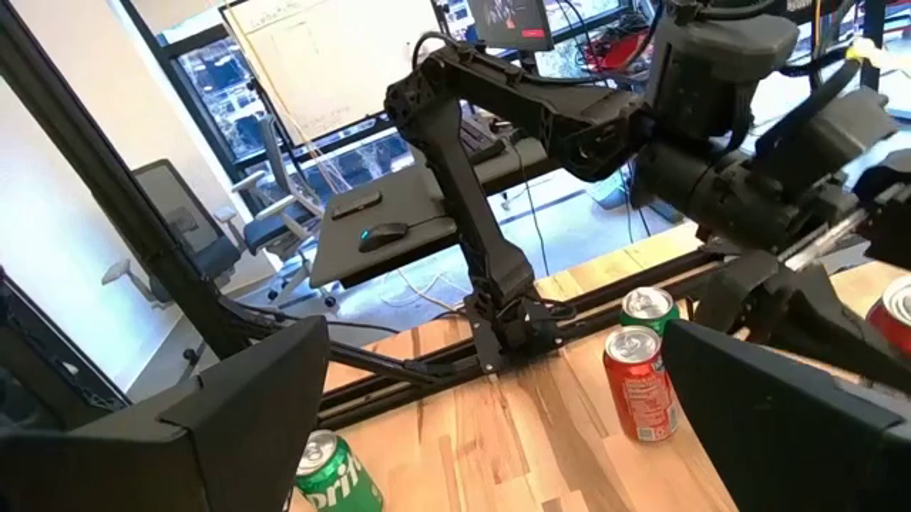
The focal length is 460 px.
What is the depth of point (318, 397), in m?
0.098
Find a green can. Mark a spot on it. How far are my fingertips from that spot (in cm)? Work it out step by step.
Where the fingertips would meet: at (509, 334), depth ≈ 10.9 cm
Green can: at (649, 306), depth ≈ 50.4 cm
Ahead = object depth - fingertip depth = 50.4 - 10.9 = 39.5 cm
Right of the fingertips ≈ 19.2 cm
Down from the fingertips ≈ 3.7 cm
Total distance = √(ahead² + right² + down²) = √(39.5² + 19.2² + 3.7²) = 44.1 cm
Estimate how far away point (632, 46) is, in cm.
233.4
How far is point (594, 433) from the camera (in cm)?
54.0
